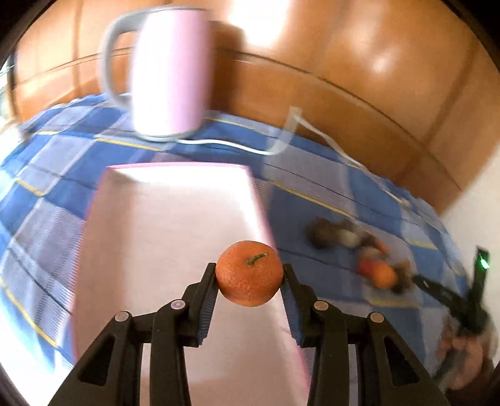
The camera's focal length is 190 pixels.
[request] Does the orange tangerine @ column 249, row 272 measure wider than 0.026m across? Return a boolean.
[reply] true
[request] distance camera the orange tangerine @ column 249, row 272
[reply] ~9.6cm
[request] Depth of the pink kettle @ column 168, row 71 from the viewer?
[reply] ~19.9cm
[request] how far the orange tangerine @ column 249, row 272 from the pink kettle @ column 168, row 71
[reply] ~28.4cm
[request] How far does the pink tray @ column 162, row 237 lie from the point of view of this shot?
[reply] ~18.7cm
